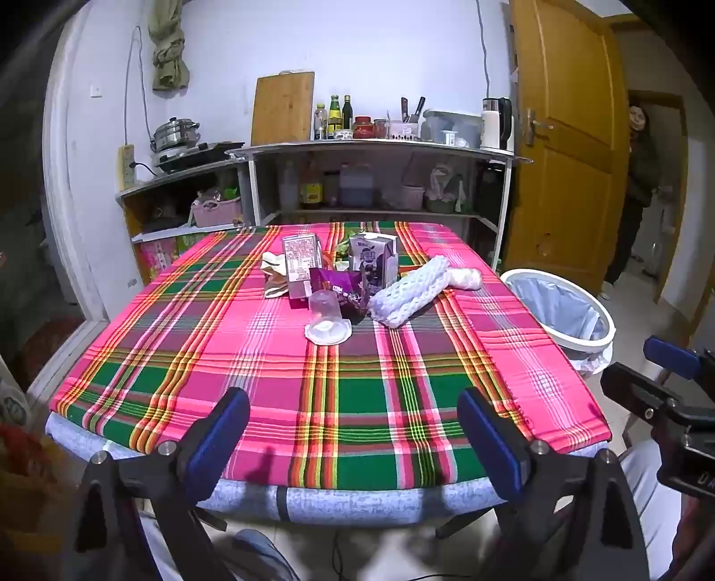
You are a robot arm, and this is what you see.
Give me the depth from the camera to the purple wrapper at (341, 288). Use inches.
about 10.5 inches
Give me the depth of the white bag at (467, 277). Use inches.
about 13.4 inches
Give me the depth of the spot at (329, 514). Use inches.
about 5.5 inches
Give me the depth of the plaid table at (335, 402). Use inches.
about 8.1 inches
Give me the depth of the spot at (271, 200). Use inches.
about 46.1 inches
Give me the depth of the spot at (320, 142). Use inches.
about 32.5 inches
